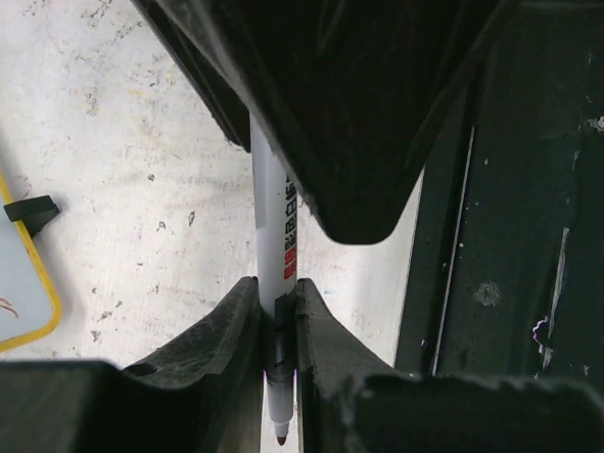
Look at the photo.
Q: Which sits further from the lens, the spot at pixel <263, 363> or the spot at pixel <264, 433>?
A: spot at pixel <264, 433>
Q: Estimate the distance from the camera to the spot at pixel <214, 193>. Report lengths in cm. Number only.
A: 31.9
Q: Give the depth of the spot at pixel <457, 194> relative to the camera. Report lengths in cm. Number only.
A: 29.7
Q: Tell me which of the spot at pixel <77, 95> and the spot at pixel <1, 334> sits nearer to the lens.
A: spot at pixel <1, 334>
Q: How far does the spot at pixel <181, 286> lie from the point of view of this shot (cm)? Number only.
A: 31.5
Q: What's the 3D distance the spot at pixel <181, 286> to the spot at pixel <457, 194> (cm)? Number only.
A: 20.2
